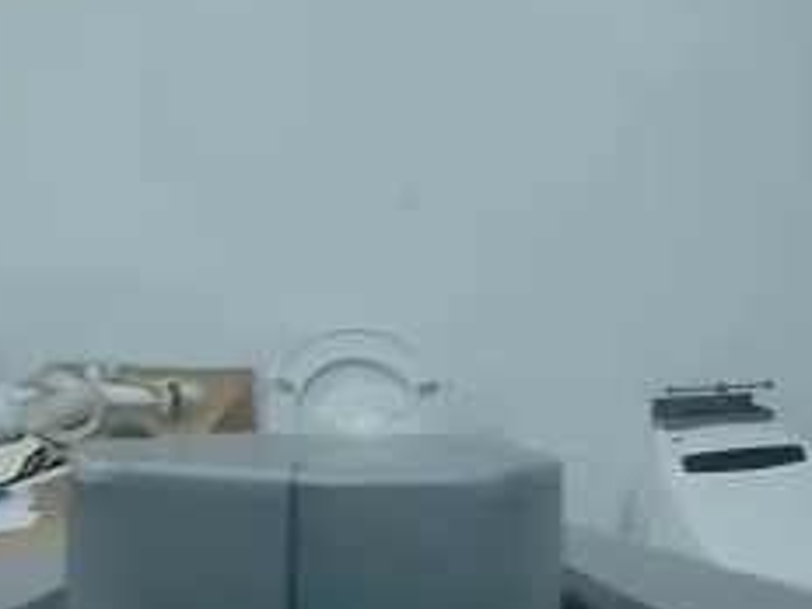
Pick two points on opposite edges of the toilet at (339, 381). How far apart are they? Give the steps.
True span ≈ 31.4 cm
Opposite edges: (271, 381), (439, 381)
Span in the image = 439 − 271 = 168 px
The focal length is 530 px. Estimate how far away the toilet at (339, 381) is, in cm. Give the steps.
Distance = focal length × true span / span in the image = 530 × 31.4 / 168 = 99.1 cm
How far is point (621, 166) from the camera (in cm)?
107.7
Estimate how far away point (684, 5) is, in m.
1.013
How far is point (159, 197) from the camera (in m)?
1.199
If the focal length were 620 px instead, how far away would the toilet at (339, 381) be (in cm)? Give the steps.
Distance = focal length × true span / span in the image = 620 × 31.4 / 168 = 115.9 cm
